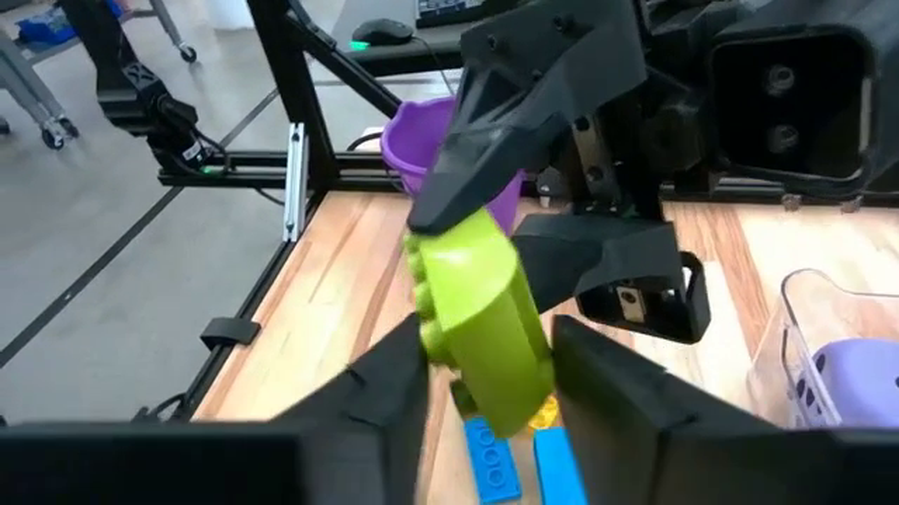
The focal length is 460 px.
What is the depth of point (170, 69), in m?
3.52
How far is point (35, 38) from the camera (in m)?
2.89
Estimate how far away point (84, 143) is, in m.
2.78
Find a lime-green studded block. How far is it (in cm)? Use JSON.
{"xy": [482, 330], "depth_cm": 8.6}
